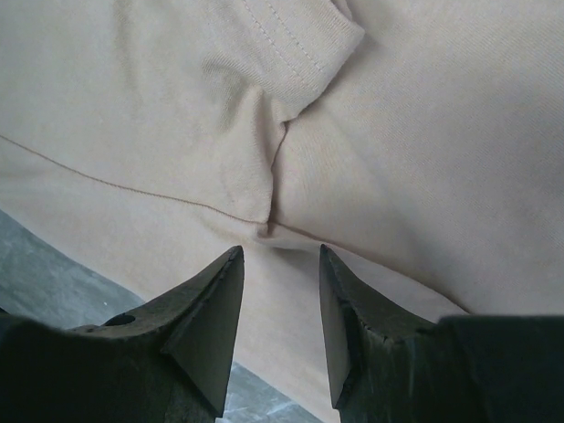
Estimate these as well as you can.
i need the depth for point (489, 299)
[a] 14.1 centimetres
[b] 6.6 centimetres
[a] 14.1 centimetres

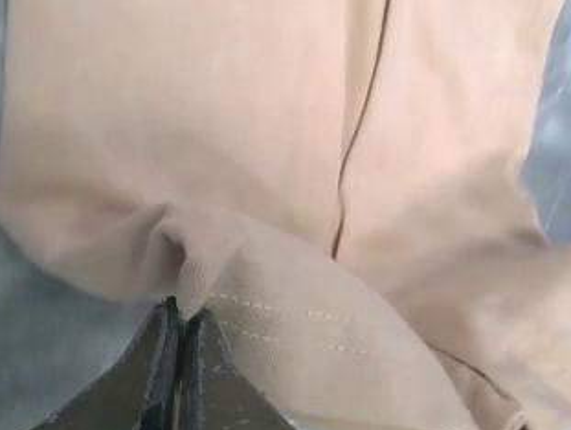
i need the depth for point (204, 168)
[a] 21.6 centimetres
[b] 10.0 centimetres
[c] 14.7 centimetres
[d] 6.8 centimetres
[a] 21.6 centimetres

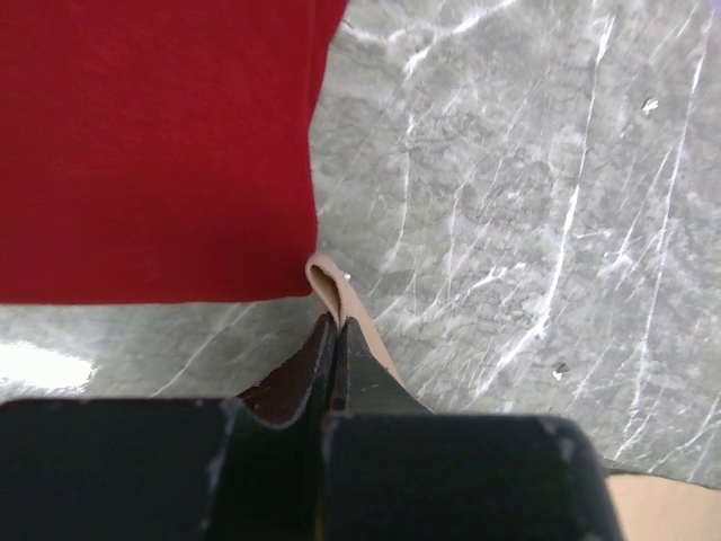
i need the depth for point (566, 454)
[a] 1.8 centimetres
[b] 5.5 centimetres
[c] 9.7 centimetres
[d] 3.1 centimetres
[d] 3.1 centimetres

